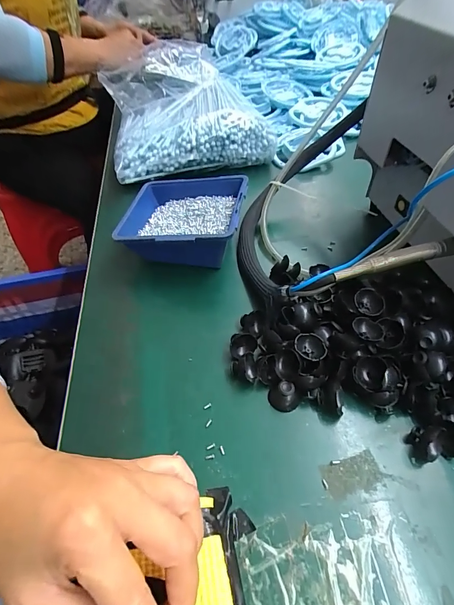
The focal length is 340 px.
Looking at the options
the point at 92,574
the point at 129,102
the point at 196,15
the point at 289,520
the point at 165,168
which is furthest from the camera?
the point at 196,15

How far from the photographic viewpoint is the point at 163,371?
32.3cm

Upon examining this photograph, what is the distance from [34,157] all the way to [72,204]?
202mm

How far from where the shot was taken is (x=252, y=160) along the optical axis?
1.820 feet

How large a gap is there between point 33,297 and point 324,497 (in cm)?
96.5

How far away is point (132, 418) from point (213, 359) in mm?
89

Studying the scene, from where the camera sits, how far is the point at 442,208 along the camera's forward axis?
1.075ft

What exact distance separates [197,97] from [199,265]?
42.1 centimetres

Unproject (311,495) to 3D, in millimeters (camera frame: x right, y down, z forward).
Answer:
(61, 140, 247)

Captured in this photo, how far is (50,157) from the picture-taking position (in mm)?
1052

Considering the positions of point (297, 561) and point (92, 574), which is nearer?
point (92, 574)

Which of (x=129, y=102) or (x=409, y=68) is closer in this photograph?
(x=409, y=68)

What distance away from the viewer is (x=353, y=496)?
0.25m

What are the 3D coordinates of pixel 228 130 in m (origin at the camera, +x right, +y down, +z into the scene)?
(0.003, -0.264, 0.522)

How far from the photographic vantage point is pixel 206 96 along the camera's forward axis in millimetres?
652

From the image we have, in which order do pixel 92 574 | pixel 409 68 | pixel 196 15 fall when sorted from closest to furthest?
1. pixel 92 574
2. pixel 409 68
3. pixel 196 15

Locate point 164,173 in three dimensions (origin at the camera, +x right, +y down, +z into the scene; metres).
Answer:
(-0.098, -0.201, 0.529)

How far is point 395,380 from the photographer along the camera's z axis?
0.27m

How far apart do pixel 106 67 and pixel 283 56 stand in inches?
20.99

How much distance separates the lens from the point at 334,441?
0.27 m

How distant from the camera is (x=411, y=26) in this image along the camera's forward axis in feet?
0.88

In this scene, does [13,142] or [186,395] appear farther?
[13,142]

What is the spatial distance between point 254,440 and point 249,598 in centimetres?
9.7
